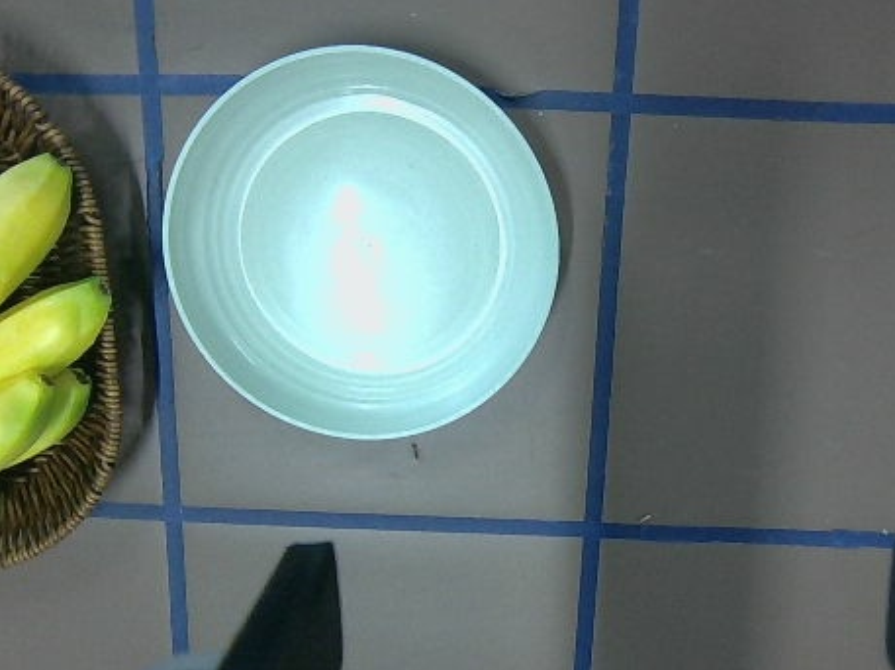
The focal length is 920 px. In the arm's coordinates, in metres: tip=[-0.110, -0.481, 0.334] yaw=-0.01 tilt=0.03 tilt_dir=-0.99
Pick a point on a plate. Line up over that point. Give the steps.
Plate: pixel (363, 247)
Going straight down, the gripper lands at: (572, 269)
Offset right in the image: about -0.108 m
Offset up in the image: about 0.014 m
Image right, in the arm's axes = (cos(yaw), sin(yaw)) = (cos(-0.01), sin(-0.01)) = (1.000, -0.010)
Image up, in the arm's axes = (-sin(yaw), cos(yaw)) = (0.010, 1.000)
Move = offset right * image right + offset up * image up = -0.108 * (1.000, -0.010) + 0.014 * (0.010, 1.000) = (-0.108, 0.015) m
Goal = tip + move = (-0.110, -0.481) + (-0.108, 0.015) = (-0.218, -0.466) m
Distance to move = sqrt((-0.108)^2 + 0.015^2) = 0.109 m
Lined up before the move (within 0.02 m)? 0.109 >= 0.02, so no
